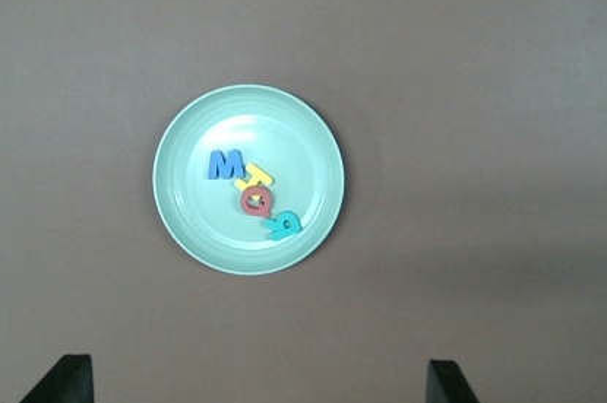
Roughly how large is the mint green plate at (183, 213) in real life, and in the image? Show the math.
Actual size ≈ 20.0 cm
Opposite edges: (152, 180), (344, 180)
Apparent size = 344 − 152 = 192 px
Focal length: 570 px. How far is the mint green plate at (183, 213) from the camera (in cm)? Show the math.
Distance = focal length × actual size / apparent size = 570 × 20.0 / 192 = 59.4 cm
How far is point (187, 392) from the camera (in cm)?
63.8
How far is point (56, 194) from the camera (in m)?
0.625
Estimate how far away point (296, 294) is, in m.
0.624
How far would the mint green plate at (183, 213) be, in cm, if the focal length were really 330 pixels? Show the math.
Distance = focal length × actual size / apparent size = 330 × 20.0 / 192 = 34.4 cm
